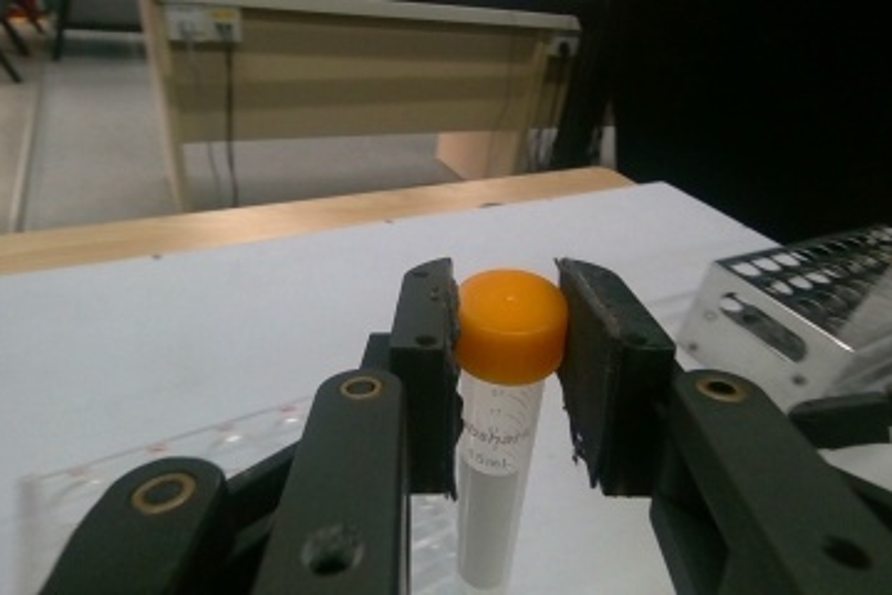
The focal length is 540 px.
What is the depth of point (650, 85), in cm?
145.1
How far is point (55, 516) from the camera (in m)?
0.240
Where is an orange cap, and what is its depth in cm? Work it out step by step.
Location: (511, 303)
Endpoints: (462, 327), (566, 327)
Size in the image = 566 - 462 = 104 px
Physical size ~ 1.8 cm
Distance = focal length * physical size / size in the image = 540 * 1.8 / 104 = 9.3 cm
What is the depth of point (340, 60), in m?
1.517
